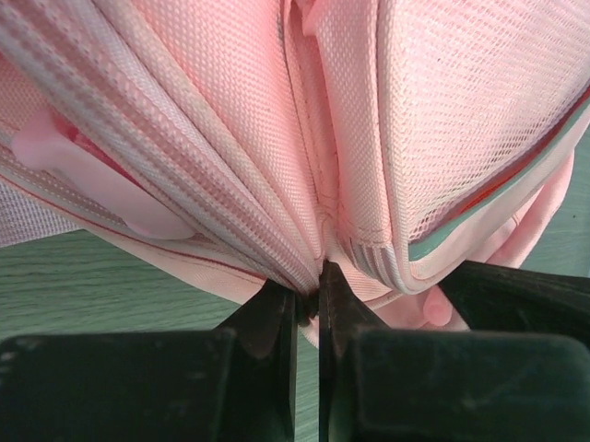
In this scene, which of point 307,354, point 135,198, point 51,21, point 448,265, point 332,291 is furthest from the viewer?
point 307,354

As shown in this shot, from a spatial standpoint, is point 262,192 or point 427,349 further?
point 262,192

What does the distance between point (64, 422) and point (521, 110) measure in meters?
0.13

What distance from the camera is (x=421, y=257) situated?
125 millimetres

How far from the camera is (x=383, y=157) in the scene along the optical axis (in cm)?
9.2

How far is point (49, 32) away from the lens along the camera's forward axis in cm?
6.3

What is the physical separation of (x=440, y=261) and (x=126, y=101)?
0.353 feet

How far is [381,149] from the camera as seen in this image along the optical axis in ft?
0.30

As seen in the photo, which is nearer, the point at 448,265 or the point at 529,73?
the point at 529,73

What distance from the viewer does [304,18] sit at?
0.08 meters

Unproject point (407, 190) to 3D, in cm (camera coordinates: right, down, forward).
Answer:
(2.9, -0.8, 10.1)

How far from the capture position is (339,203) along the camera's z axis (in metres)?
0.11

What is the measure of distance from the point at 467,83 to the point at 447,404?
87mm

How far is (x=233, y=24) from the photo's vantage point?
7.3 centimetres

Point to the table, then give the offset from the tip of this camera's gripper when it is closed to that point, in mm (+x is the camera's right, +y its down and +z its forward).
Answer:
(61, 305), offset (-95, 15, 11)

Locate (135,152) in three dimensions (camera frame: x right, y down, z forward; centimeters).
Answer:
(-3.0, -1.3, 7.6)

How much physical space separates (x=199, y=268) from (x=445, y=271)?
0.09 m

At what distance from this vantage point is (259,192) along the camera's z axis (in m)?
0.09
